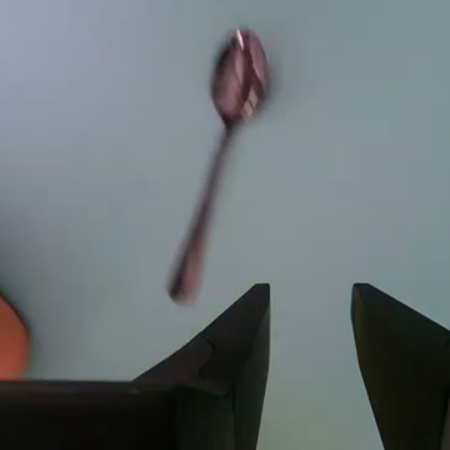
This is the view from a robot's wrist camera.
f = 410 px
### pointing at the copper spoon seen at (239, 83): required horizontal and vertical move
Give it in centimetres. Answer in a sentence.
In the plane normal to the approach direction, the tool must move to align with the copper spoon seen at (239, 83) by 3.1 centimetres left and 5.5 centimetres up.

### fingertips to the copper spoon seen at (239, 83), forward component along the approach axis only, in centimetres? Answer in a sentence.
Along the tool axis, the copper spoon seen at (239, 83) sits beyond the tool tip by 16.2 centimetres.

